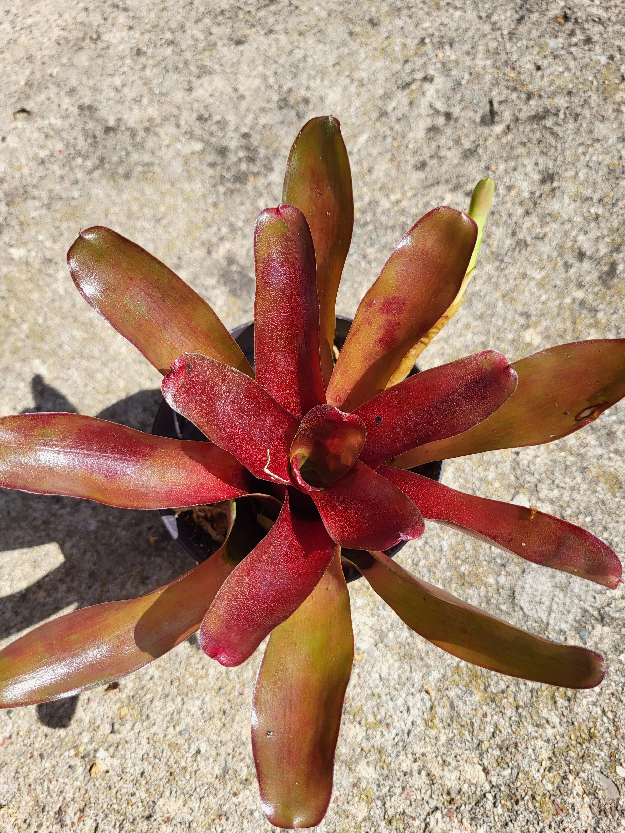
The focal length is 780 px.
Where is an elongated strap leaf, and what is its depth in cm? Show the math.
Pixel: (323, 211)
Edge pixels: (318, 118), (328, 381)
Apparent size = √((328 − 318)² + (381 − 118)²) = 263 px
Physical size ≈ 11.6 cm
Distance = focal length × physical size / apparent size = 780 × 11.6 / 263 = 34.4 cm
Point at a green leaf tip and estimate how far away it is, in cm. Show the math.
Pixel: (480, 212)
Edge pixels: (470, 271), (487, 177)
Apparent size = √((487 − 470)² + (271 − 177)²) = 96 px
Physical size ≈ 4.6 cm
Distance = focal length × physical size / apparent size = 780 × 4.6 / 96 = 37.4 cm
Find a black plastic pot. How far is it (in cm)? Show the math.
Pixel: (189, 431)
Edge pixels: (159, 511), (419, 371)
Apparent size = √((419 − 159)² + (511 − 371)²) = 295 px
Physical size ≈ 15.8 cm
Distance = focal length × physical size / apparent size = 780 × 15.8 / 295 = 41.8 cm
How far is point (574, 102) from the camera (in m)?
0.518
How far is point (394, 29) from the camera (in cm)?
54.4
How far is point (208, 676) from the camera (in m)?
0.442
